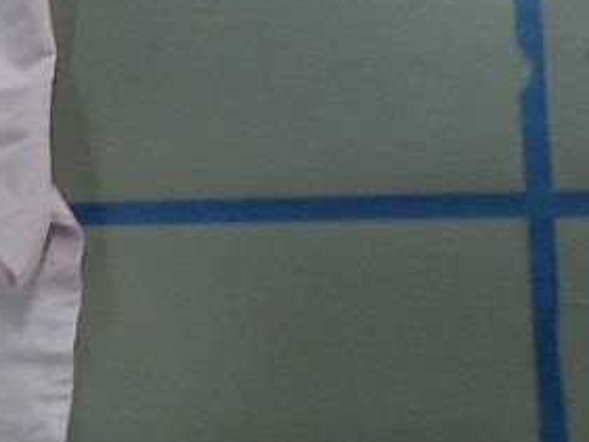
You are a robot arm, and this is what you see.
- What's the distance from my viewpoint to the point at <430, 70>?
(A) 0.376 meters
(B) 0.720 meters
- (A) 0.376 meters
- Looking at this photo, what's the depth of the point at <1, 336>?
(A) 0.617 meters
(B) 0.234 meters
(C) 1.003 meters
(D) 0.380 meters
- (D) 0.380 meters
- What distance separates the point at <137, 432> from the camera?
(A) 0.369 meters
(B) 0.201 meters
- (A) 0.369 meters
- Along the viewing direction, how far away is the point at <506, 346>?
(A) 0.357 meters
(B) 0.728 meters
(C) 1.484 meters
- (A) 0.357 meters
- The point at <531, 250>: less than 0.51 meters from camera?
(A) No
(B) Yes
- (B) Yes
